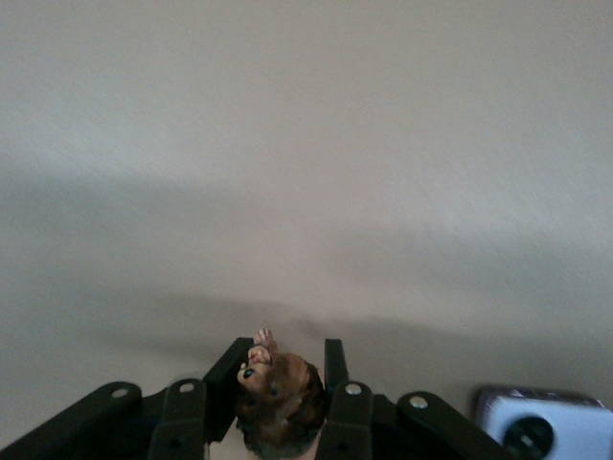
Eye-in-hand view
Q: Say the depth of pixel <480, 22>. (in millimeters)
A: 203 mm
Q: how about the lion statue, is it farther than 300 mm from the camera
Don't guess: give NOT_FOUND if it isn't shown.
A: nope
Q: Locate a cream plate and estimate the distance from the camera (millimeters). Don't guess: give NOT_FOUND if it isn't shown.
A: NOT_FOUND
